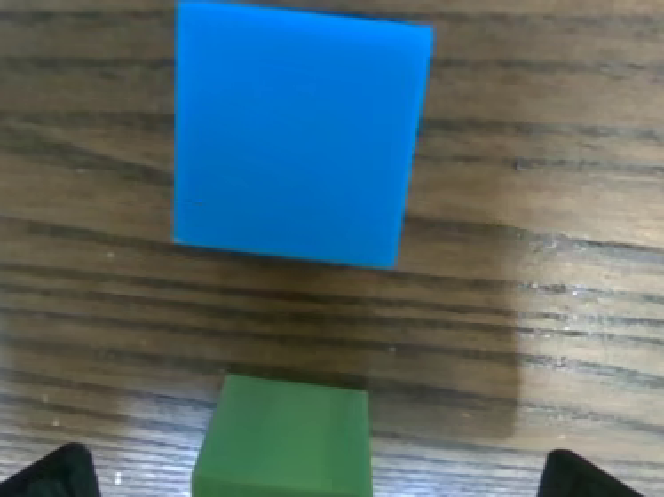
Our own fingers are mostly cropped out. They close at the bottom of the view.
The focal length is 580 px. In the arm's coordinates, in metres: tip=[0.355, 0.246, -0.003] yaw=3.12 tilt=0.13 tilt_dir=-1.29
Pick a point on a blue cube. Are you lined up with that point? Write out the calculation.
Blue cube: pixel (302, 132)
Where the gripper would land: (315, 475)
Offset right in the picture ≈ -0.002 m
Offset up in the picture ≈ 0.058 m
Picture right, in the arm's axes = (cos(yaw), sin(yaw)) = (cos(3.12), sin(3.12)) = (-1.000, 0.022)
Picture up, in the arm's axes = (-sin(yaw), cos(yaw)) = (-0.022, -1.000)
Move = offset right × picture right + offset up × picture up = -0.002 × (-1.000, 0.022) + 0.058 × (-0.022, -1.000) = (0.001, -0.058) m
Goal = tip + move = (0.355, 0.246) + (0.001, -0.058) = (0.356, 0.188) m
Length of the move = √(0.001² + (-0.058)²) = 0.058 m
Lined up (within 0.02 m)? 0.058 ≥ 0.02, so no
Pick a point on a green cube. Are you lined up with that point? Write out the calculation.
Green cube: pixel (279, 487)
Where the gripper would land: (315, 475)
Offset right in the picture ≈ -0.005 m
Offset up in the picture ≈ 0.010 m (measured parallel to the ground, though from here the point appears below the landing spot)
Picture right, in the arm's axes = (cos(yaw), sin(yaw)) = (cos(3.12), sin(3.12)) = (-1.000, 0.022)
Picture up, in the arm's axes = (-sin(yaw), cos(yaw)) = (-0.022, -1.000)
Move = offset right × picture right + offset up × picture up = -0.005 × (-1.000, 0.022) + 0.010 × (-0.022, -1.000) = (0.005, -0.010) m
Goal = tip + move = (0.355, 0.246) + (0.005, -0.010) = (0.360, 0.236) m
Length of the move = √(0.005² + (-0.010)²) = 0.011 m
Lined up (within 0.02 m)? 0.011 < 0.02, so yes
